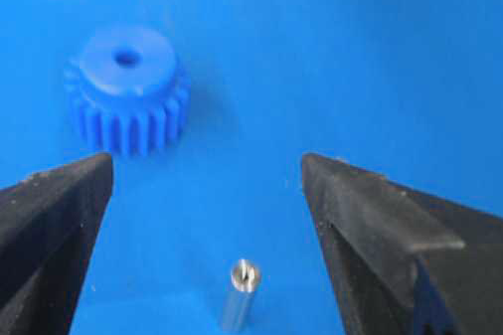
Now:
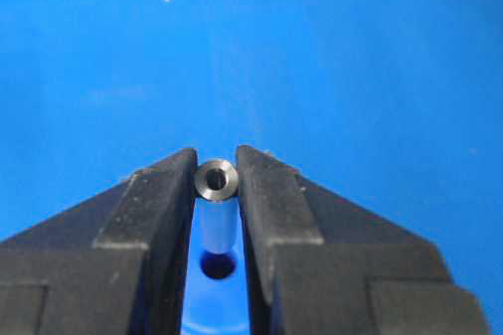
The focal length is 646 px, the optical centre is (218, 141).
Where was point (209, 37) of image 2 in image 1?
out of view
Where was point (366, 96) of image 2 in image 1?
[251, 8]
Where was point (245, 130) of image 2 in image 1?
[162, 19]
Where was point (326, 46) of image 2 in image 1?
out of view
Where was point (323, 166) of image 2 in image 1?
[216, 45]
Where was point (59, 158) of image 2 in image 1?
[26, 27]
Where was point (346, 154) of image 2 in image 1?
[233, 39]
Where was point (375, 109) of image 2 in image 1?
[256, 16]
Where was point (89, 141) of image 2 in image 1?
[50, 18]
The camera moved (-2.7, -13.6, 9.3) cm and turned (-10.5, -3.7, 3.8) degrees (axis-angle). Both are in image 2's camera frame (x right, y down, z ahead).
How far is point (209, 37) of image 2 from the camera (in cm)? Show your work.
Match in image 1: out of view, so can't triangulate
Depth ≈ 29.6 cm
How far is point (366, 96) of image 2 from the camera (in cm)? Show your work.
Match in image 1: (251, 8)
Lens distortion: small
Without the rotation = (251, 8) rotated by (10.5, 3.7, -3.8) degrees = (283, -126)
Shift in y = -126 − 96 = -222 px
Pixels from centre = -126 − 141 = -267 px
Depth = (focal length × move down − pixels from centre × move ahead) / shift = (646 × (-13.6) − (-267) × 9.3) / (-222) = (-8785.6 − (-2483.1)) / (-222) = -6302.5 / (-222) = 28.4 cm
